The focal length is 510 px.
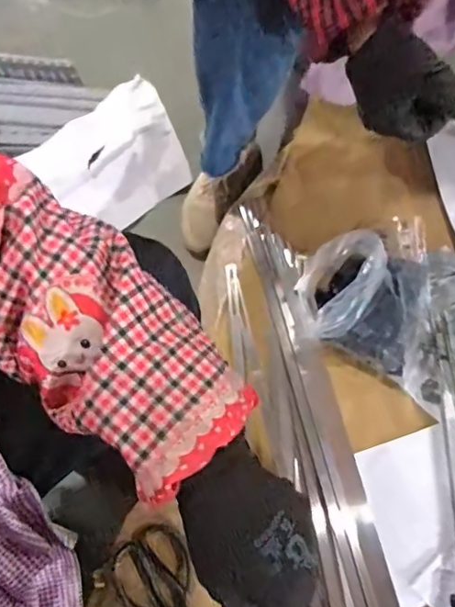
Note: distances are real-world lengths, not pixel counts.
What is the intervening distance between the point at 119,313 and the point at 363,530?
1.796 feet

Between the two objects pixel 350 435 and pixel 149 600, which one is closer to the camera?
pixel 149 600

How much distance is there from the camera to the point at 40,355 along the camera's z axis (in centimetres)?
27.8

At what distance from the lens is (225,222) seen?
0.79 m

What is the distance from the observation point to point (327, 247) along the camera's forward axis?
28.37 inches

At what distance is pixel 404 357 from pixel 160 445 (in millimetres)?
511

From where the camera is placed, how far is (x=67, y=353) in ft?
0.93

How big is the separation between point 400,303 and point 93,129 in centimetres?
55.4

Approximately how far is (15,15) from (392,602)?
112.6cm

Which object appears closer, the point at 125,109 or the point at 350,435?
the point at 350,435

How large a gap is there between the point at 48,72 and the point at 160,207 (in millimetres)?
313

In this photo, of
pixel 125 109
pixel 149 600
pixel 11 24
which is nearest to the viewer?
pixel 149 600

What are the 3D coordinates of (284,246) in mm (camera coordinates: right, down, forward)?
(83, -80, 763)

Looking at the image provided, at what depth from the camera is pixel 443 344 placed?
736 mm

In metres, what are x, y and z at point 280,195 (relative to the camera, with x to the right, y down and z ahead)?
(0.077, -0.156, 0.769)

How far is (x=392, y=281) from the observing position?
0.67 m

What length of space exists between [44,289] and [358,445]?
0.55m

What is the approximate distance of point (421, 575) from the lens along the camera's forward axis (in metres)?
0.65

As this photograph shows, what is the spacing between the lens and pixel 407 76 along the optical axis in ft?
1.35

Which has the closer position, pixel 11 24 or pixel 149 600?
pixel 149 600

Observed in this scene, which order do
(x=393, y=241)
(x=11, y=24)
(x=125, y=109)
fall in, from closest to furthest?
(x=393, y=241) < (x=125, y=109) < (x=11, y=24)

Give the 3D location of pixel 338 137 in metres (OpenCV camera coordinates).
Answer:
(0.175, -0.262, 0.842)

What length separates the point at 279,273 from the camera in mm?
762
